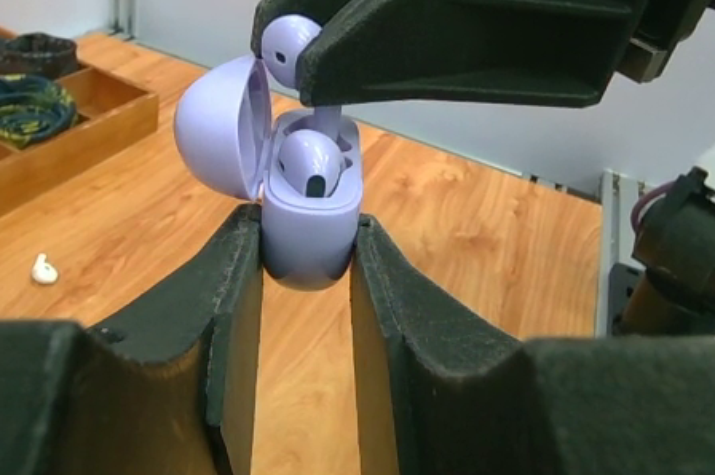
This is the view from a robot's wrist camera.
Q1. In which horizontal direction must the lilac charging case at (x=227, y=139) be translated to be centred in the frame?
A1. Right

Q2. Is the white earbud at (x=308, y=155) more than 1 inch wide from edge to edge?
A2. No

